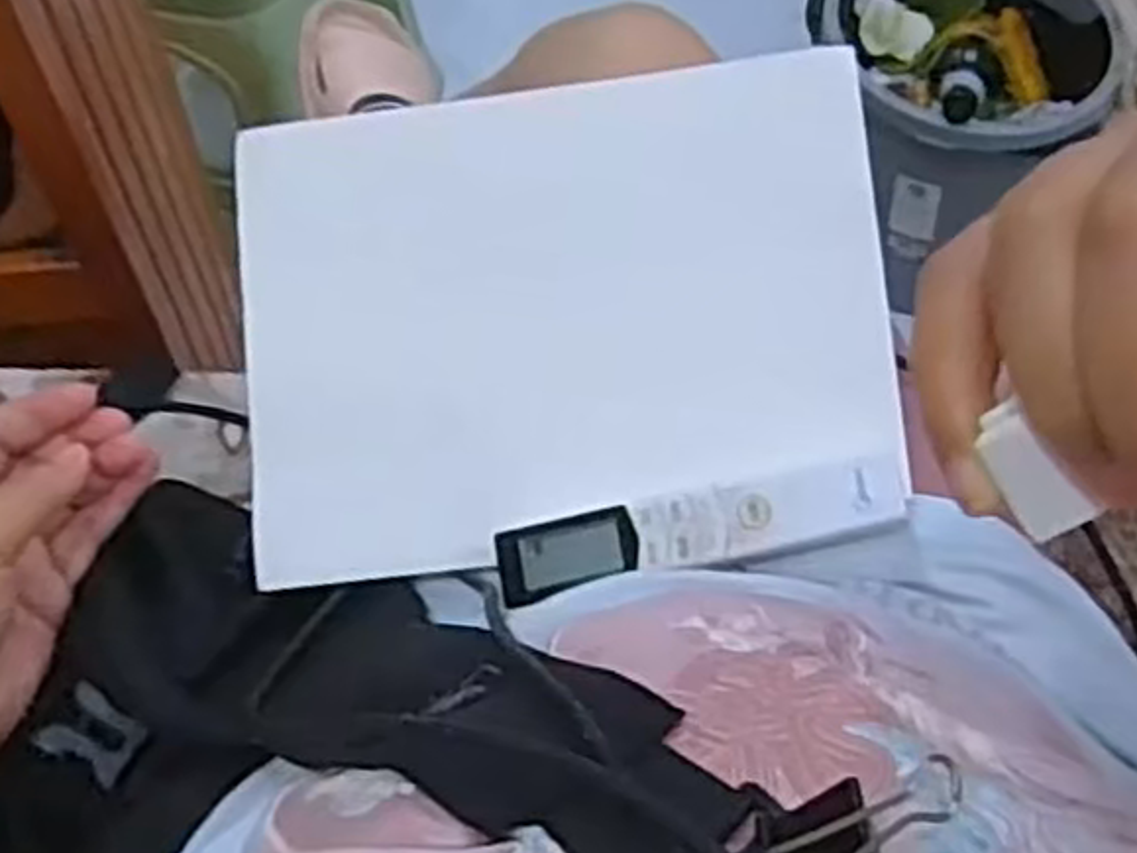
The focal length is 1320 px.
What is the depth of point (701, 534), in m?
0.468
